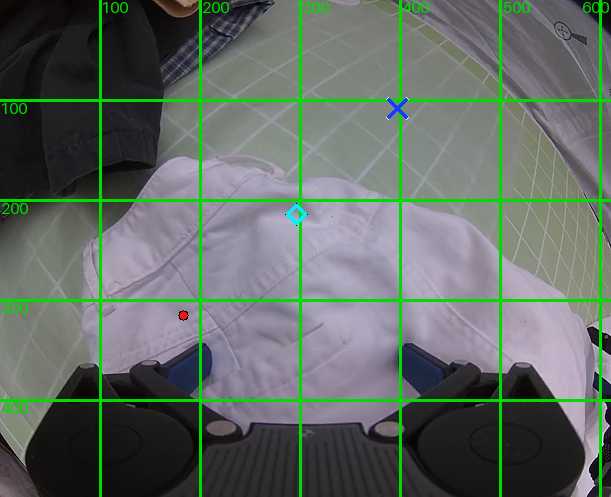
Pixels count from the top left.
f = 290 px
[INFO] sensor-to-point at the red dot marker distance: 14.2 centimetres
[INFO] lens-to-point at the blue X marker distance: 21.3 centimetres
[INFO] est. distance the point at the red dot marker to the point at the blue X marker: 23.7 centimetres
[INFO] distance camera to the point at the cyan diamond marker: 15.0 centimetres
